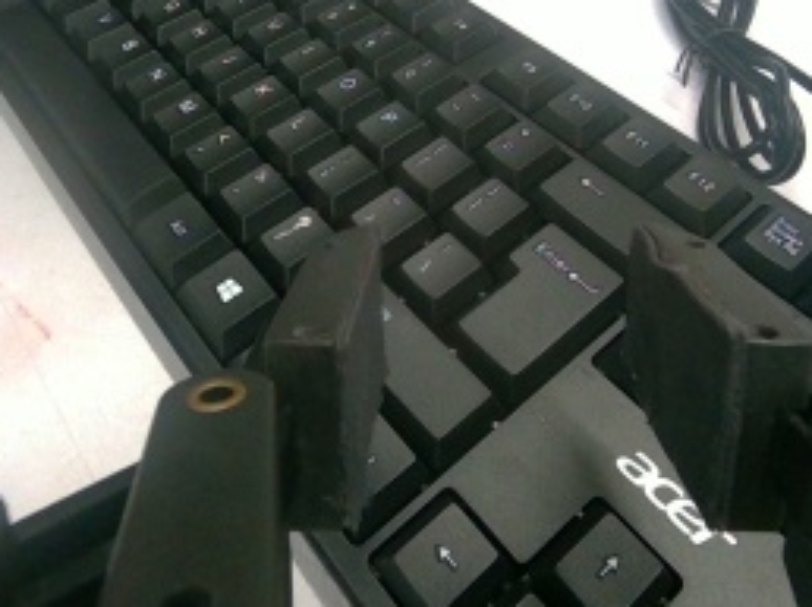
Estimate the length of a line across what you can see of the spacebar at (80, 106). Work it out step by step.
Physical size: about 1.6 cm
Edges: (55, 125), (103, 90)
Apparent size = sqrt((103 - 55)^2 + (125 - 90)^2) = 59 px
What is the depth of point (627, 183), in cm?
16.7
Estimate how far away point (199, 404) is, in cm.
6.9
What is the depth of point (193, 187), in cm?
17.5
